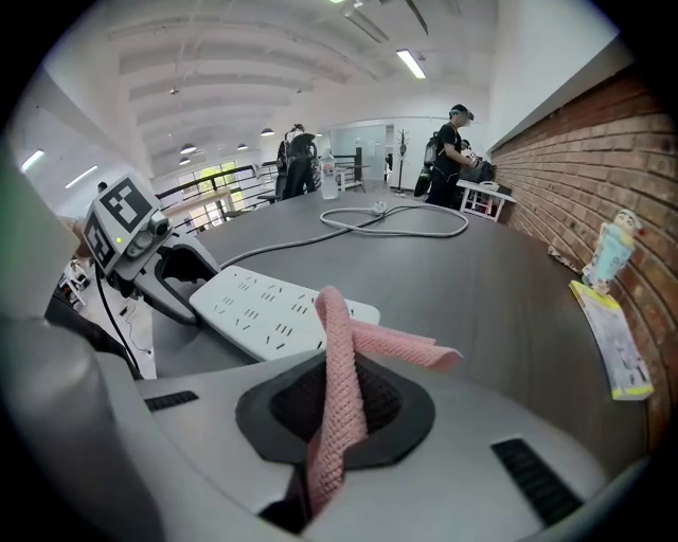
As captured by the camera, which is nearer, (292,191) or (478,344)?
(478,344)

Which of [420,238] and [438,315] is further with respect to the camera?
[420,238]

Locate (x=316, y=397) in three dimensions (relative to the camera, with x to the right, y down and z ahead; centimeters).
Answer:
(-1.4, 7.1, 7.2)

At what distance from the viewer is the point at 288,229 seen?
392 millimetres

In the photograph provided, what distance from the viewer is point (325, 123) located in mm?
4073

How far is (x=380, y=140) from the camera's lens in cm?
408.6

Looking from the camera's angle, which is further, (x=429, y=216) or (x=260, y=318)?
(x=429, y=216)

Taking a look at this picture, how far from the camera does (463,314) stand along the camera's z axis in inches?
6.32

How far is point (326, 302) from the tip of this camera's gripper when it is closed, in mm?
29

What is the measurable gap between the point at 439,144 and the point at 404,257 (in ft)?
6.008

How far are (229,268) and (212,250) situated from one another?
19.8cm

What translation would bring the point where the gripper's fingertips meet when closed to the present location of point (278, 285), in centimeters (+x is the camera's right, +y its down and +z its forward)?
(-6.7, -3.3, 7.0)

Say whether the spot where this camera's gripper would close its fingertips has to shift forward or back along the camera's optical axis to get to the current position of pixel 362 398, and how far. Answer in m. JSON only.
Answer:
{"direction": "back", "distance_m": 0.037}

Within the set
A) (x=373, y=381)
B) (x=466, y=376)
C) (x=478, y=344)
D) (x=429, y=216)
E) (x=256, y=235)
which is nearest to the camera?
(x=373, y=381)

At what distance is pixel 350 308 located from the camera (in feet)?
0.471

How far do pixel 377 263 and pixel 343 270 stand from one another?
5.8 centimetres

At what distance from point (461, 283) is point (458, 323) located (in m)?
0.079

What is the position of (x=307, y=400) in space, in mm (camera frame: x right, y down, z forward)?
(-17, 67, 66)

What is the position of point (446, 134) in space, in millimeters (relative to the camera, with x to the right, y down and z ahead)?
(1064, -1353, 1153)

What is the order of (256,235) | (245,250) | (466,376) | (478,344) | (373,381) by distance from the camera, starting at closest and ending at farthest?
(373,381), (466,376), (478,344), (245,250), (256,235)

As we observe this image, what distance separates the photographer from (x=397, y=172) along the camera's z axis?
4305 millimetres

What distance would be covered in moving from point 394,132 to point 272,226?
211.00 inches

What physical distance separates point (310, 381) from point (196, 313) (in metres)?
0.196

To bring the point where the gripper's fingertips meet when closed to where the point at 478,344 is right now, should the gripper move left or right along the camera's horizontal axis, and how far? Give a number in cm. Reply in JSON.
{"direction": "right", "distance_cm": 15.2}

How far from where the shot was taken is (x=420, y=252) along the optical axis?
0.903 ft

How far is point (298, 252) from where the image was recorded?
293 mm

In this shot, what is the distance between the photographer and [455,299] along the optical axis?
18.2 centimetres
